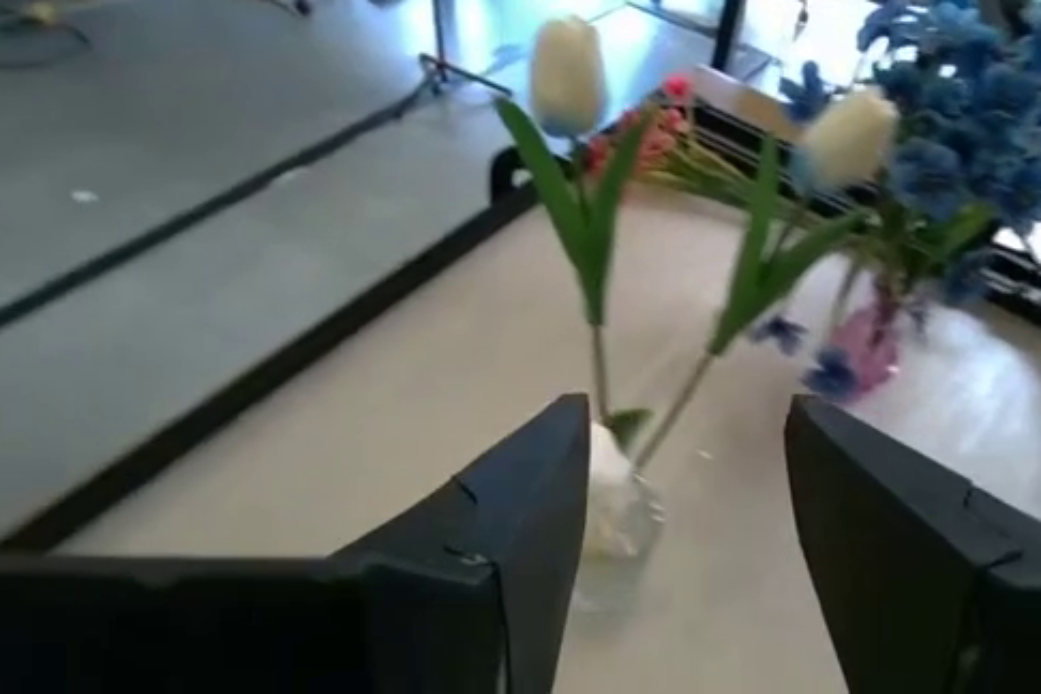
the white bud @ 564,63 depth from viewpoint	0.27 m
the white bud @ 564,63 - width	0.03 m
the white bud @ 564,63 maximum length	0.04 m
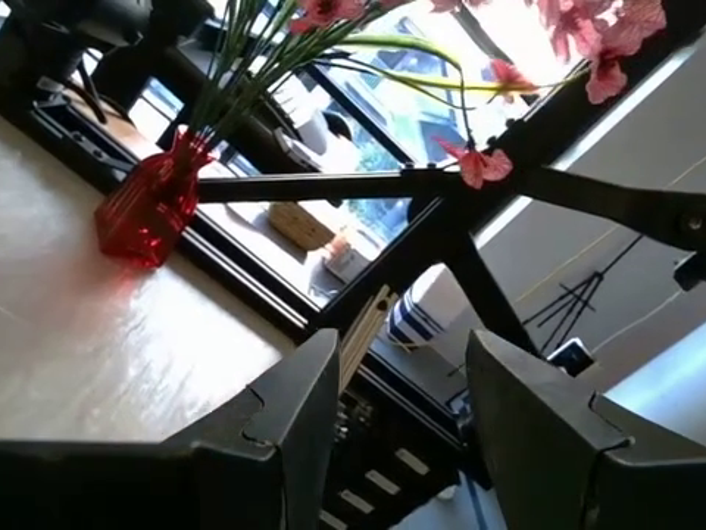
the small red vase @ 143,215 depth from viewpoint	0.37 m
the small red vase @ 143,215 maximum length	0.09 m
